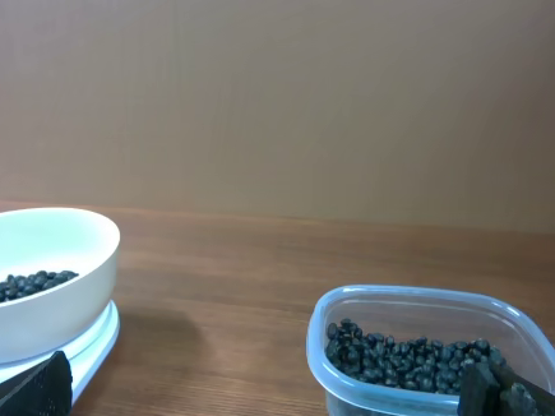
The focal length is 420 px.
The bowl seen at (14, 243) lies to the gripper's left.
Counting only the direction the gripper points, the bowl seen at (14, 243) is ahead of the jaw tips by 27.6 centimeters.
